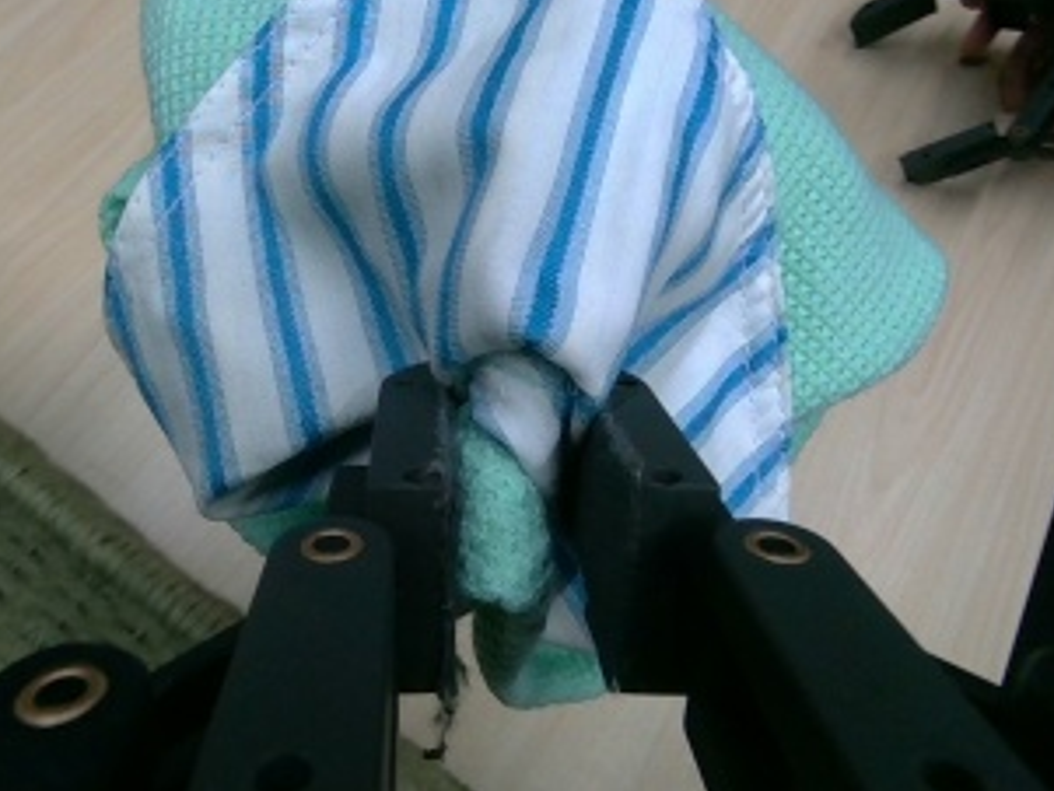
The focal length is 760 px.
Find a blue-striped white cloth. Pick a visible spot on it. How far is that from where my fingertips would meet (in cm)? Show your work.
Where the fingertips would meet: pixel (506, 428), depth ≈ 11.4 cm
Blue-striped white cloth: pixel (453, 190), depth ≈ 9.2 cm
Forward = object depth - fingertip depth = 9.2 - 11.4 = -2.2 cm
Right of the fingertips ≈ -0.8 cm
Down from the fingertips ≈ -3.0 cm
Total distance = √(forward² + right² + down²) = √((-2.2)² + (-0.8)² + (-3.0)²) = 3.8 cm
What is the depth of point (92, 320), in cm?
31.3
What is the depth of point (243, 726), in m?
0.051
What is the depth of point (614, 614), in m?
0.080
